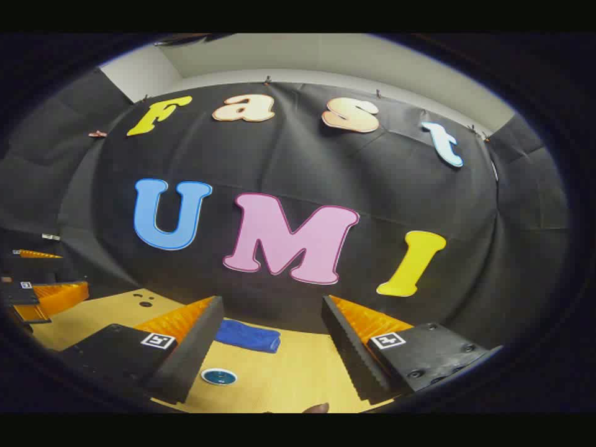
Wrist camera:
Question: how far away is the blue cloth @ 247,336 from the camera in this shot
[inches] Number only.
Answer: 24.5

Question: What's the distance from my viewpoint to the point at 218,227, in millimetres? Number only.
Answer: 647

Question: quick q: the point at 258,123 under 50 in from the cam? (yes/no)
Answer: yes

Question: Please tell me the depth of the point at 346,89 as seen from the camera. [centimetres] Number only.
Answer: 75.5

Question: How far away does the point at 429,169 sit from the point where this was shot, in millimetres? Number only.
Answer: 678

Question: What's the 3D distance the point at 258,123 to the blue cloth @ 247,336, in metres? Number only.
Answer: 0.966

